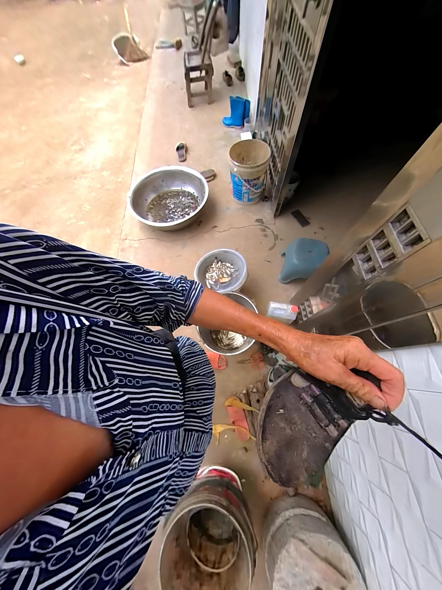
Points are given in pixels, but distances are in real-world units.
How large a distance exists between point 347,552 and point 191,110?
9.978 feet

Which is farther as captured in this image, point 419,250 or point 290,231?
point 290,231

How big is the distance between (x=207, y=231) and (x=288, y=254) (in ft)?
2.157

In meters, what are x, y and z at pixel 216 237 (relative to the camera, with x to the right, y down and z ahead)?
(-0.040, -0.460, 1.508)

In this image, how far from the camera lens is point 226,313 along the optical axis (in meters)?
0.288

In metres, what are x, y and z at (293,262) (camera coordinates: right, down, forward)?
(0.464, -0.210, 1.203)

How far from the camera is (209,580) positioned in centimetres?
67.8

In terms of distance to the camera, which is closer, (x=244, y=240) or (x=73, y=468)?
(x=73, y=468)

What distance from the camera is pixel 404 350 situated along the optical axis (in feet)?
1.524

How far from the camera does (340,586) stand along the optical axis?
2.048 ft

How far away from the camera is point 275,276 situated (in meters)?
1.345

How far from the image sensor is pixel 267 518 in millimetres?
857

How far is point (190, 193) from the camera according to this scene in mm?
1611

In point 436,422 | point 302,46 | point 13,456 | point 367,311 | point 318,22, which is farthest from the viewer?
point 302,46

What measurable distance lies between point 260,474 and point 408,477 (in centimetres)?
69.3

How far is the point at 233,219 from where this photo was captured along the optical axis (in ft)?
5.040

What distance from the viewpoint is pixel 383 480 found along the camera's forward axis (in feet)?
1.851

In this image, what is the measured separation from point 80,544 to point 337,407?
0.245 metres

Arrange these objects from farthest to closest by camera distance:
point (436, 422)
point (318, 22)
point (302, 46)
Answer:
1. point (302, 46)
2. point (318, 22)
3. point (436, 422)

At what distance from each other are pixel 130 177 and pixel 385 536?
2.510 metres

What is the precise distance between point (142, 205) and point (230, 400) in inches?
63.26

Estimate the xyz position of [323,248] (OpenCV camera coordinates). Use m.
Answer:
(0.613, -0.277, 1.128)

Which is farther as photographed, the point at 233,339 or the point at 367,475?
the point at 233,339
